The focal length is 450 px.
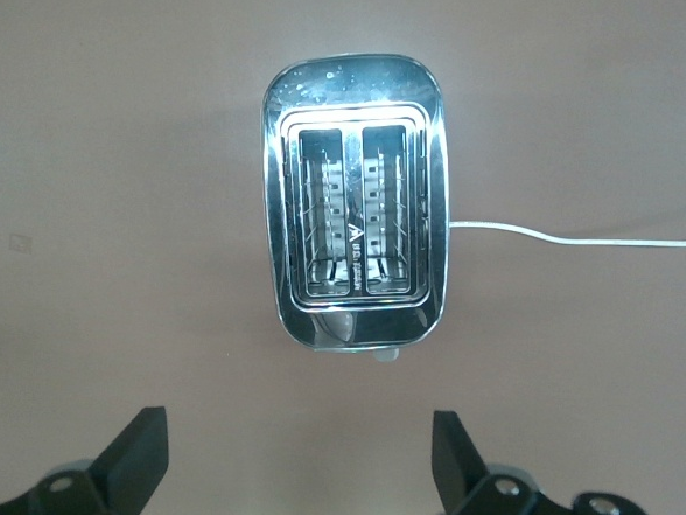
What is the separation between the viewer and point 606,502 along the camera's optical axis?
0.322 ft

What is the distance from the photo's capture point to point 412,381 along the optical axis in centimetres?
60.1

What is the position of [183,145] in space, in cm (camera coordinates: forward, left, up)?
(54.6, 19.5, 13.7)

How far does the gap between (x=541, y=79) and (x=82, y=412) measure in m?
0.733

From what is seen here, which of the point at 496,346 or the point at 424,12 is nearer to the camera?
the point at 424,12

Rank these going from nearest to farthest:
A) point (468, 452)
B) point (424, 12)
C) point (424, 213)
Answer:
point (468, 452) < point (424, 213) < point (424, 12)

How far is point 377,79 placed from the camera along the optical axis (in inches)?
14.19

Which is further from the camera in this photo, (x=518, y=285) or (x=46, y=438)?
(x=46, y=438)

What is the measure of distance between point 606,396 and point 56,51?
819 mm

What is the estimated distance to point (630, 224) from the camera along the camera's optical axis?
561mm

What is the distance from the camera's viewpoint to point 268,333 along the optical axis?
589mm

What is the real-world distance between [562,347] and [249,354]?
41.1cm

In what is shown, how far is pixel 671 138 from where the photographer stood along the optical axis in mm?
541

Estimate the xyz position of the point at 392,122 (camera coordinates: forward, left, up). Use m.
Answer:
(0.367, -0.040, 0.110)

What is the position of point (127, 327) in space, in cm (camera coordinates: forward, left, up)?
(58.9, 28.5, -9.2)

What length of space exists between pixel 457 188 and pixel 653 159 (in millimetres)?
237

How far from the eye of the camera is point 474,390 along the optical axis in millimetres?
602

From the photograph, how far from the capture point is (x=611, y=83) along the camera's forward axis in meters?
0.530

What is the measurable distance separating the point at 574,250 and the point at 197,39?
0.526 metres

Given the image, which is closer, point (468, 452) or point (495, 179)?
point (468, 452)

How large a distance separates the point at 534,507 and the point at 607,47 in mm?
581

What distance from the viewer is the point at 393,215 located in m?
0.453

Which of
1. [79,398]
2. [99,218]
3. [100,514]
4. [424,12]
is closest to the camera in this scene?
[100,514]
